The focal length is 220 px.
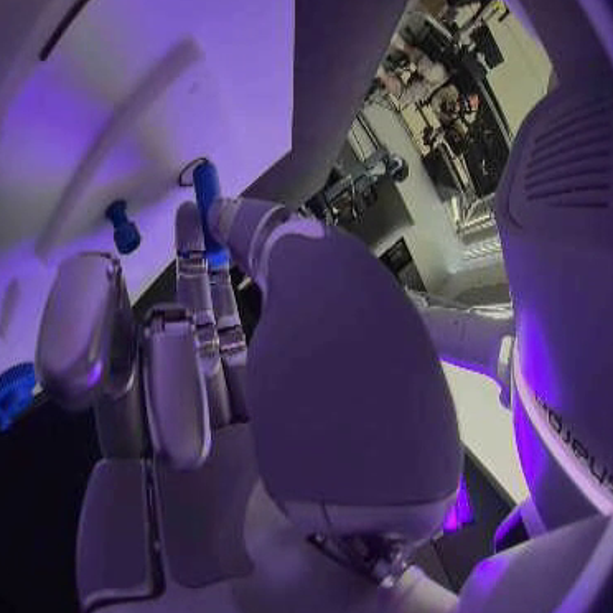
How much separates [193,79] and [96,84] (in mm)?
40

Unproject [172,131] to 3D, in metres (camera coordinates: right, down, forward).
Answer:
(-0.059, -0.064, 0.075)

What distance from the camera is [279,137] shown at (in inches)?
6.72

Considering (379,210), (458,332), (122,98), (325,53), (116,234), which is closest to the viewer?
(122,98)

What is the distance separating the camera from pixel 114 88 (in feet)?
0.135

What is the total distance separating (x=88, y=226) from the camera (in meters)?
0.070

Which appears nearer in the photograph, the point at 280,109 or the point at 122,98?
the point at 122,98

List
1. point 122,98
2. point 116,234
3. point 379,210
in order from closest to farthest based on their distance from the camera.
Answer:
point 122,98 < point 116,234 < point 379,210

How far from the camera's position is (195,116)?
0.080 m

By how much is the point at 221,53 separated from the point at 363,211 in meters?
1.555

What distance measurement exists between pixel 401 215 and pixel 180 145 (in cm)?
156.1

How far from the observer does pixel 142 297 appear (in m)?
0.222

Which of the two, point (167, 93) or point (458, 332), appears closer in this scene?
point (167, 93)

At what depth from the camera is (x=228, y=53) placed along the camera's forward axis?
67 millimetres

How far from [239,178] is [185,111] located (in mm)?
111

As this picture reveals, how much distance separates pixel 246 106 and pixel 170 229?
0.101 metres

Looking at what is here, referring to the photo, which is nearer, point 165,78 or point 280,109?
point 165,78

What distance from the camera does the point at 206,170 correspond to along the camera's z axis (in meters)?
0.110

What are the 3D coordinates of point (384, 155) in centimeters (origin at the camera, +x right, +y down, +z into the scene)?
(51.8, -74.3, 124.4)

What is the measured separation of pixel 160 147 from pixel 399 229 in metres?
1.557

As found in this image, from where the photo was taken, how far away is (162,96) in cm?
5.7

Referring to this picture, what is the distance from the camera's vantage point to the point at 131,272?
149mm

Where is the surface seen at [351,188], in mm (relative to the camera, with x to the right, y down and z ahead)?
(319, -624, 1403)
